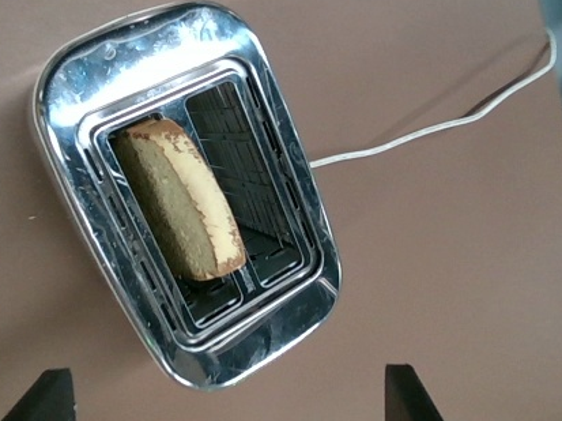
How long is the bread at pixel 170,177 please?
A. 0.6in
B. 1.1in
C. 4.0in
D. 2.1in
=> C. 4.0in
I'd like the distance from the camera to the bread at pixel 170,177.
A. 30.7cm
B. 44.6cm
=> A. 30.7cm
